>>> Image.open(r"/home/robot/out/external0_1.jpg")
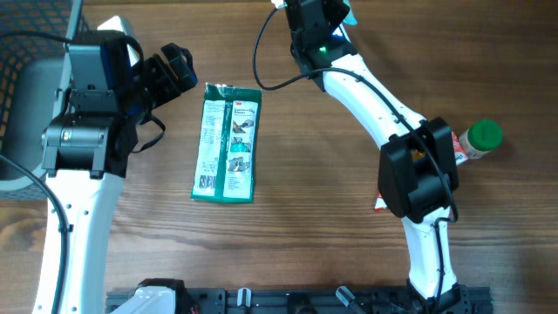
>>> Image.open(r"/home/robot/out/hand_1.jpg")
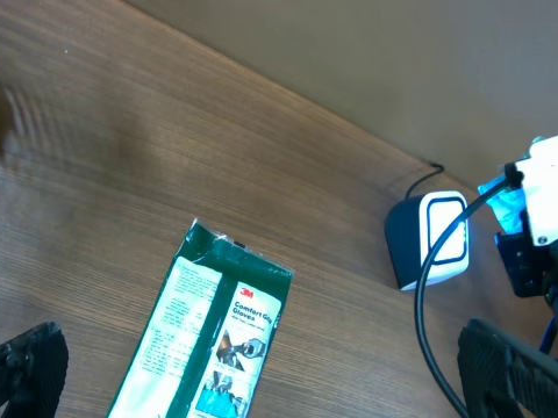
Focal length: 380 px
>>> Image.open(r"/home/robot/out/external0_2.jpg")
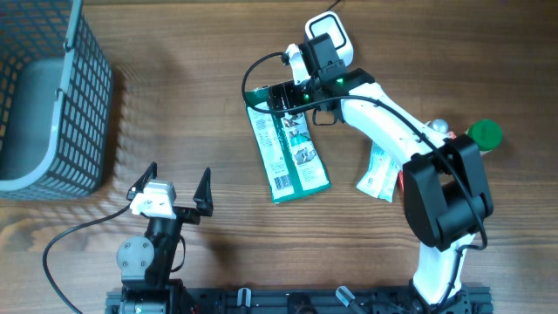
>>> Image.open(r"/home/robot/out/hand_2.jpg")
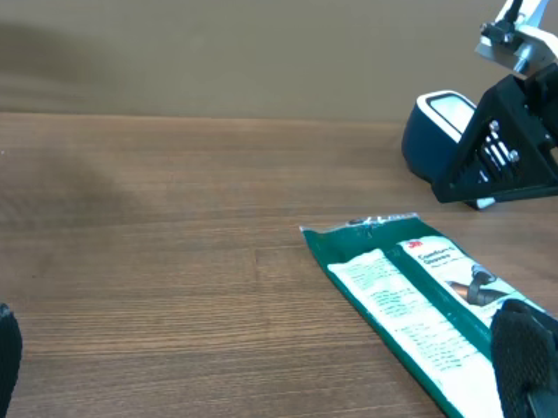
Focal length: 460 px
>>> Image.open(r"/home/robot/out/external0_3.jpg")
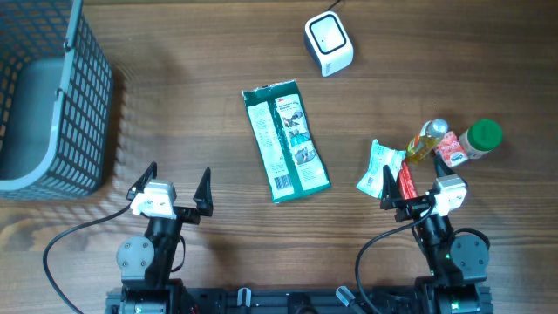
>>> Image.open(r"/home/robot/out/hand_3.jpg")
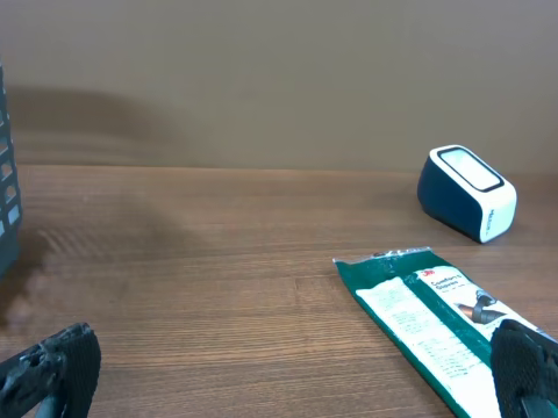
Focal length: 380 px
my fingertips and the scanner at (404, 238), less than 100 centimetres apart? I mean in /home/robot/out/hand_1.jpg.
Yes.
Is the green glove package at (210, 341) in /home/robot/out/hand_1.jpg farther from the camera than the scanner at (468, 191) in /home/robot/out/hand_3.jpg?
No.
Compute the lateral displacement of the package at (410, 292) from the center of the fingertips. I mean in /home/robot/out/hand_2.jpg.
Right by 11.7 centimetres.
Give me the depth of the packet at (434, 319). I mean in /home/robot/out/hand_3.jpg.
33.7 centimetres.
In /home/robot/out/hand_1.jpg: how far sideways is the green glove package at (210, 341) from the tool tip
Left by 5.5 centimetres.
